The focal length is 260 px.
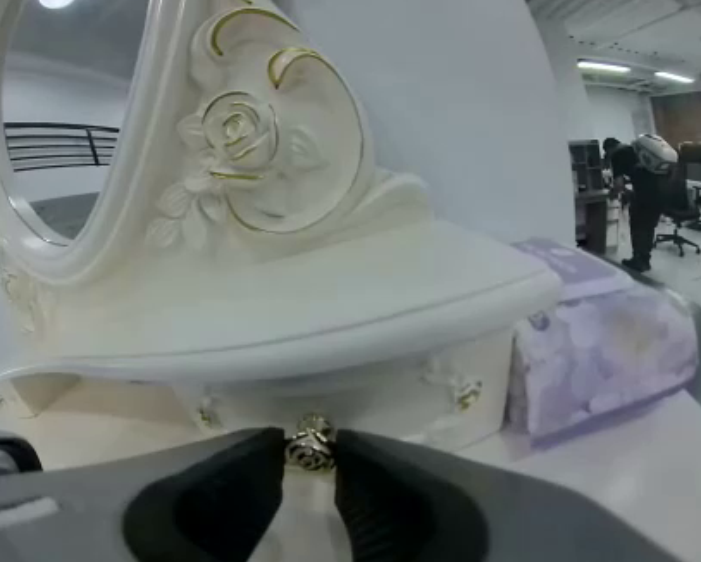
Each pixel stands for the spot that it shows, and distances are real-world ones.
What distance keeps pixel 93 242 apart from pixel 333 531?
320 millimetres

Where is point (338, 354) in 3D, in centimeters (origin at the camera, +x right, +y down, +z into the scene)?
(-0.3, 2.0, 7.0)

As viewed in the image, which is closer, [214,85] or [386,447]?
[386,447]

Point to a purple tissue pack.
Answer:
(603, 345)

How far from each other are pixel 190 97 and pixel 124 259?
0.17 m

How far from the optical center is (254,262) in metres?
0.21

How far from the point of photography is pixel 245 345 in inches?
2.97

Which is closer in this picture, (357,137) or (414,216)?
(357,137)

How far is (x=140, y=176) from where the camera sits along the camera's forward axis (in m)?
0.17

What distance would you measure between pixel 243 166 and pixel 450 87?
0.559 feet

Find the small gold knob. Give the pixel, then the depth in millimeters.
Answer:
[310,447], 95 millimeters

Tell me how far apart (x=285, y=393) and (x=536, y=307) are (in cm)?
10.1

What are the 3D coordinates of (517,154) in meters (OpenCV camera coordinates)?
(0.145, -0.109, 0.200)

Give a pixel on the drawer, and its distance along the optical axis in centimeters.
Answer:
[388, 388], 9.7 centimeters

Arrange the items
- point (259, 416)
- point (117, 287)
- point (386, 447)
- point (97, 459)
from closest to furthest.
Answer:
point (386, 447) → point (259, 416) → point (97, 459) → point (117, 287)

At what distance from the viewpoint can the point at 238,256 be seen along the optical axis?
0.688 ft

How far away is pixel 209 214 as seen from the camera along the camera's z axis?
19.6 centimetres

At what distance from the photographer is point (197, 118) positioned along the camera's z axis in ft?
0.55

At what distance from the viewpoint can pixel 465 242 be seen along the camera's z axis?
12.5 cm

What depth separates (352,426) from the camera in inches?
4.35

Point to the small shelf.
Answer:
[276,302]
